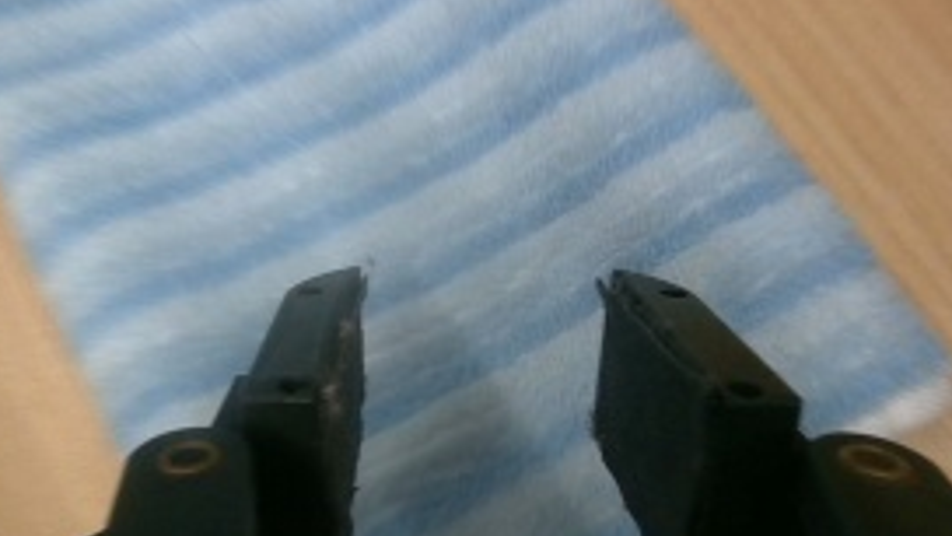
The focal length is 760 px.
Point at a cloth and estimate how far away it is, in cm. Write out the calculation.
Position in the image: (369, 180)
Endpoints: (74, 347), (671, 9)
Size in the image = √((671 - 74)² + (347 - 9)²) = 686 px
Actual size ≈ 15.1 cm
Depth = focal length × actual size / size in the image = 760 × 15.1 / 686 = 16.7 cm
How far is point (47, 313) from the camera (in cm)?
16.2
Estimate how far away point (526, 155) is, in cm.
16.6
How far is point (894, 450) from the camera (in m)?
0.07
